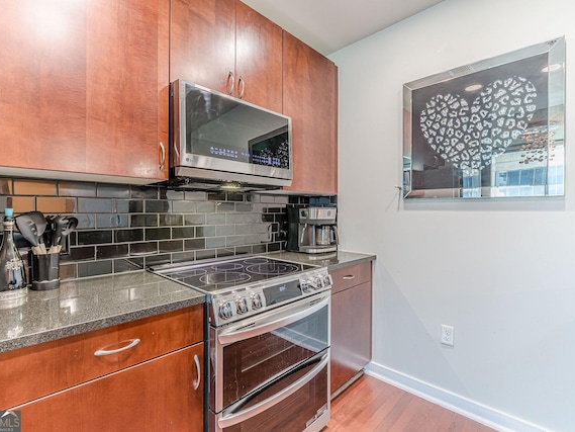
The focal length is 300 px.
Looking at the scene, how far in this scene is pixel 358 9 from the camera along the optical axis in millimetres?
1978

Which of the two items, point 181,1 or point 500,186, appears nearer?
point 181,1

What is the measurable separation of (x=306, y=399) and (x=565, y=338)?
135cm

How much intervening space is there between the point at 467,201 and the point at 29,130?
2.18 m

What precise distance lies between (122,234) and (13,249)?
1.50ft

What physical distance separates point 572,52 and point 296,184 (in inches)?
62.1

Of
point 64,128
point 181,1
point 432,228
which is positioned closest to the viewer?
point 64,128

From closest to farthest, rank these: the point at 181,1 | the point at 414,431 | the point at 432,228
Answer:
the point at 181,1 < the point at 414,431 < the point at 432,228

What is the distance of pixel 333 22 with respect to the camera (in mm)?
2123

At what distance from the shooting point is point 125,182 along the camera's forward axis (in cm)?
152

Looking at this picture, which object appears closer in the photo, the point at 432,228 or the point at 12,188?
the point at 12,188

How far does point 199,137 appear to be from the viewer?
142cm

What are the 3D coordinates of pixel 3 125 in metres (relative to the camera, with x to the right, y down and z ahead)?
(-0.97, -0.31, 0.99)

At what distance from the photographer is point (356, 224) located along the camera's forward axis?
7.81ft

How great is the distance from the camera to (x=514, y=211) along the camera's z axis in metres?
1.68

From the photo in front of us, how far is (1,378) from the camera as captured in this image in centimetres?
78

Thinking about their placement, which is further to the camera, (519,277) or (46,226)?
(519,277)

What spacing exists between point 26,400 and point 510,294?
7.14 ft

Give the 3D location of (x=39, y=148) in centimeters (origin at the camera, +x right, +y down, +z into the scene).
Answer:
(-90, -25, 107)

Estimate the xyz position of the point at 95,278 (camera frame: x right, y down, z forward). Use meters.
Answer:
(-0.95, 0.31, 1.45)

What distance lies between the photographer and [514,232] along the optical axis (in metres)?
1.69

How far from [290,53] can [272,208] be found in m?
1.11

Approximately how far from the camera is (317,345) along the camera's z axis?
167cm
